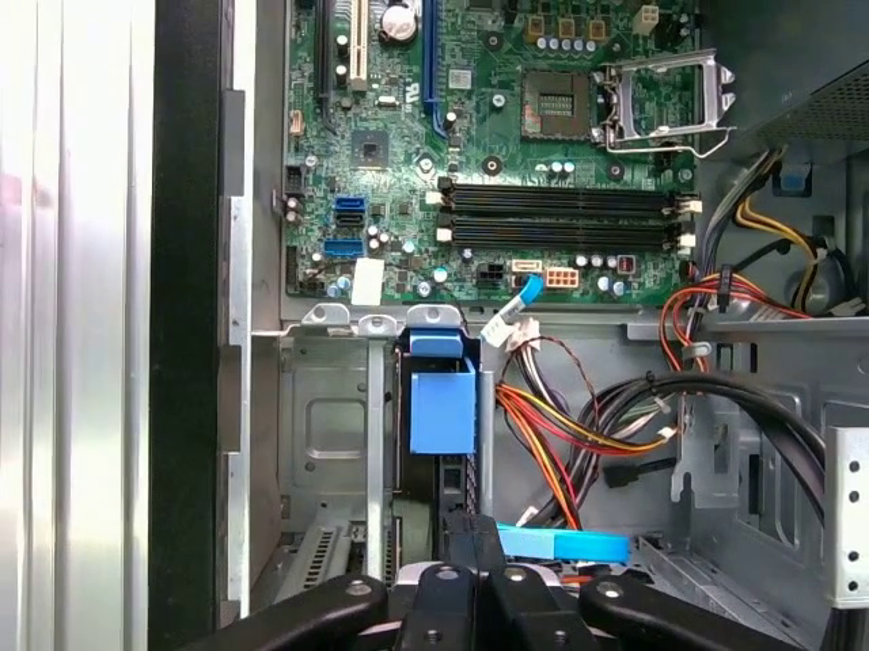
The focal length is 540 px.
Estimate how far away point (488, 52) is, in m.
0.315
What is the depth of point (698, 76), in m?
0.312
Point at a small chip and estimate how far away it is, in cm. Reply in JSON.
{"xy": [459, 80], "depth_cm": 31.4}
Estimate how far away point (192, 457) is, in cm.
15.2
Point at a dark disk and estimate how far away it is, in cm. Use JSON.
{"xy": [493, 163], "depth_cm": 31.4}
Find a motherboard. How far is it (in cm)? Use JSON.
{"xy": [448, 156], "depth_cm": 31.3}
